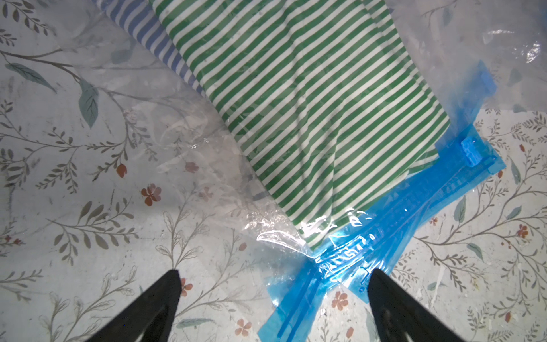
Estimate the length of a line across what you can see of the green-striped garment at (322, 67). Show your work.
Real size ≈ 18.8 cm
Endpoints: (228, 127), (392, 24)
Size in the image = sqrt((392 - 228)^2 + (127 - 24)^2) = 194 px
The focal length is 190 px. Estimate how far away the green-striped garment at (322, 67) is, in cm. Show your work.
Depth = focal length * real size / size in the image = 190 * 18.8 / 194 = 18.4 cm
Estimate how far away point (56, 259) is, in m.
0.15
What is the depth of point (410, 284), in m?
0.20
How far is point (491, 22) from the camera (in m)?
0.25
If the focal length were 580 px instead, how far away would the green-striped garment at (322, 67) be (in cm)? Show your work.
Depth = focal length * real size / size in the image = 580 * 18.8 / 194 = 56.2 cm
